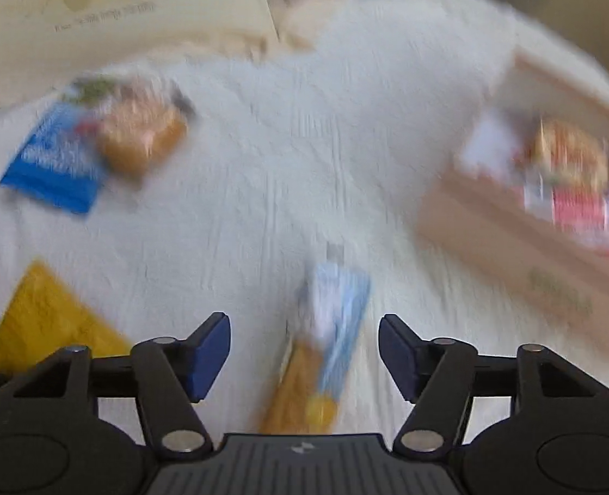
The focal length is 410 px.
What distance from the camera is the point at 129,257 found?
232 mm

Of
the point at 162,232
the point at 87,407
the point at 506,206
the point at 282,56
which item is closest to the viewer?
the point at 87,407

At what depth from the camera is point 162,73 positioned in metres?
0.344

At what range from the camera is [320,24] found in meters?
0.403

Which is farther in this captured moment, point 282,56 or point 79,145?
point 282,56

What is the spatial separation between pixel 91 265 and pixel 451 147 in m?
0.280

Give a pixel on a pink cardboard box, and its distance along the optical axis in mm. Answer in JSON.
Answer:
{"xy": [542, 250], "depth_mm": 202}

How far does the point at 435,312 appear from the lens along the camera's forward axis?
22.6cm

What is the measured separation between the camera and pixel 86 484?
0.147 feet

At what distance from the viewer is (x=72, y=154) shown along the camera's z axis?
0.827ft

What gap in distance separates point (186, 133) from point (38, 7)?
25.7cm

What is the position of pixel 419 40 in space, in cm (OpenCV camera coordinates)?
(13.6, -24.1, 41.5)

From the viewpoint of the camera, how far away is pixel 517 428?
0.058 meters

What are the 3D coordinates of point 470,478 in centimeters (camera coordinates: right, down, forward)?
(2.4, 3.4, 4.9)

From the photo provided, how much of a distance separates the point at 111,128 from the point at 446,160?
0.251 metres

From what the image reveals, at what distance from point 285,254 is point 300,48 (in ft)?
0.811

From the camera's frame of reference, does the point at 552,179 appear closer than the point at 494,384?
No

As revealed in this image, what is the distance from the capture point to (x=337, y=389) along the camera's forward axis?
0.571 feet

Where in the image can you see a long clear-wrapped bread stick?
(314, 370)
